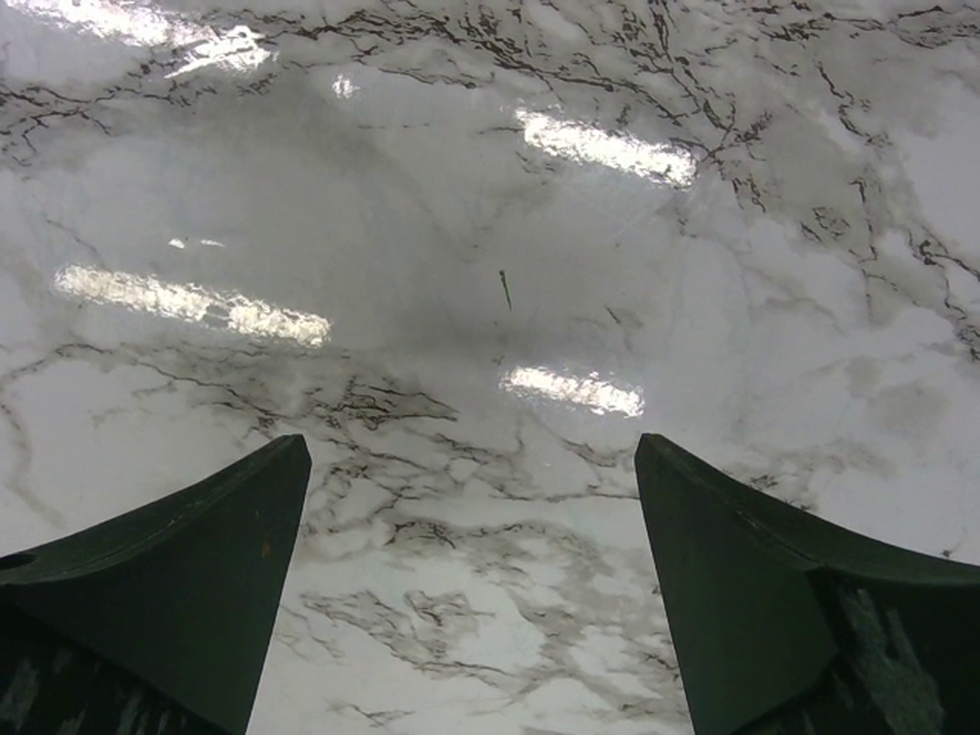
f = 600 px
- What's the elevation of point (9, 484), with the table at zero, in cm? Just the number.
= 0
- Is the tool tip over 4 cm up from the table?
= Yep
